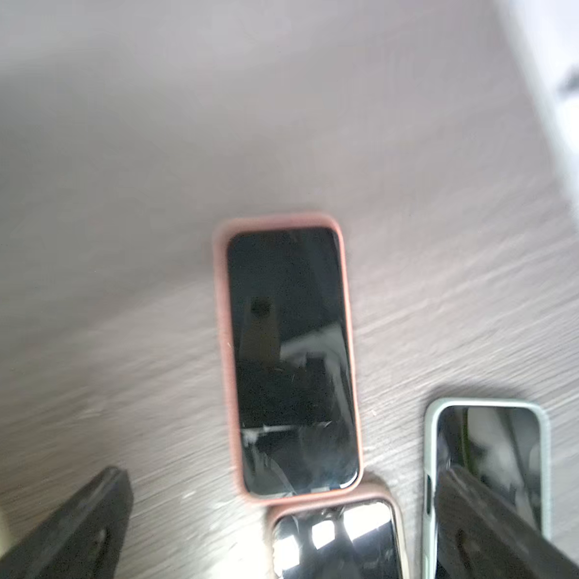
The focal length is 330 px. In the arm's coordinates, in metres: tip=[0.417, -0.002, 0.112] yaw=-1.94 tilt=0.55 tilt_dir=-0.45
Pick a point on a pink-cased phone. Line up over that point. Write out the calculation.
Pink-cased phone: pixel (287, 354)
Spot straight below the gripper: (289, 402)
Offset right in the image ≈ -0.001 m
Offset up in the image ≈ 0.025 m
Image right, in the arm's axes = (cos(yaw), sin(yaw)) = (cos(-1.94), sin(-1.94)) = (-0.361, -0.933)
Image up, in the arm's axes = (-sin(yaw), cos(yaw)) = (0.933, -0.361)
Move = offset right · image right + offset up · image up = -0.001 · (-0.361, -0.933) + 0.025 · (0.933, -0.361) = (0.024, -0.008) m
Goal = tip + move = (0.417, -0.002) + (0.024, -0.008) = (0.441, -0.010) m
Length of the move = √(0.024² + (-0.008)²) = 0.025 m
Lined up before moving (within 0.02 m)? 0.025 ≥ 0.02, so no
